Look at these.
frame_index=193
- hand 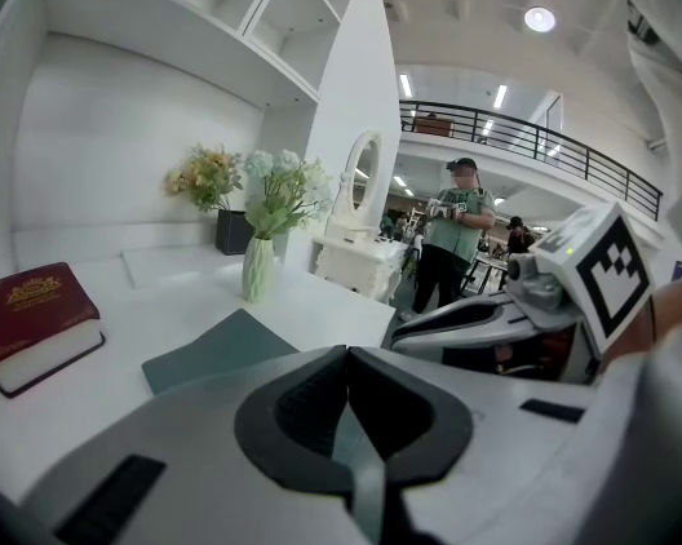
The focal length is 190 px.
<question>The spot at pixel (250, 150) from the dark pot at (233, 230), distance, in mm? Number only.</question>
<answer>316</answer>
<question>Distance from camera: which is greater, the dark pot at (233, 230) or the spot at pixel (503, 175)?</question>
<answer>spot at pixel (503, 175)</answer>
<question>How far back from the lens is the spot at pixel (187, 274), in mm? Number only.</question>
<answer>374</answer>
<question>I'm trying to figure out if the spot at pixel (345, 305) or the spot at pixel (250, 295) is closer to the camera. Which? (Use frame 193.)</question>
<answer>spot at pixel (250, 295)</answer>
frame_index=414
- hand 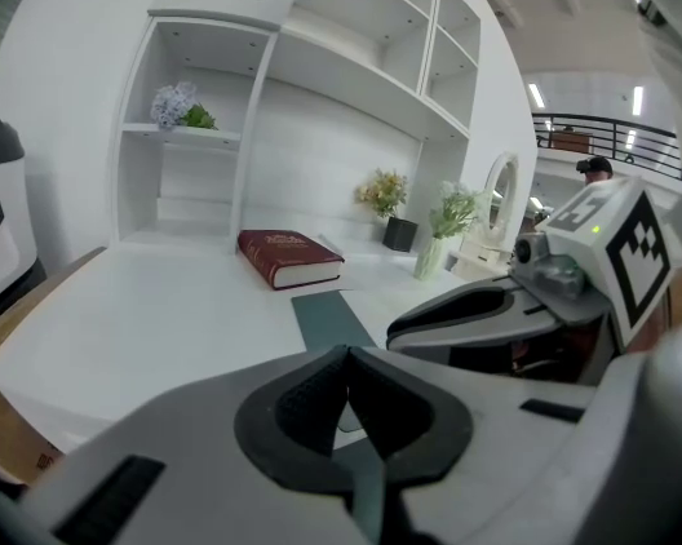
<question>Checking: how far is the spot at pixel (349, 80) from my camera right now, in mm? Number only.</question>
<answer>393</answer>
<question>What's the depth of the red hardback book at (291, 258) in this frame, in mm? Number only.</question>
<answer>350</answer>
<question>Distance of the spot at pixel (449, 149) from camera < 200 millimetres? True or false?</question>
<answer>False</answer>
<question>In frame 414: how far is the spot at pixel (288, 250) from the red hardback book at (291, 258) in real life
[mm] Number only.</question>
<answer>44</answer>
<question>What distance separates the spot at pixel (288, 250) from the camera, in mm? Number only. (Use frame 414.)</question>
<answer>387</answer>
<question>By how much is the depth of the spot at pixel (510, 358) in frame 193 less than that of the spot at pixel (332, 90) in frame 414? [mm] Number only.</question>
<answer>356</answer>
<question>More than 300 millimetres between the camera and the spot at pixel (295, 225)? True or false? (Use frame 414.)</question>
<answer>True</answer>
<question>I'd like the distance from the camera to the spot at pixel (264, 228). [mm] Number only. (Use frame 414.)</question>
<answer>629</answer>
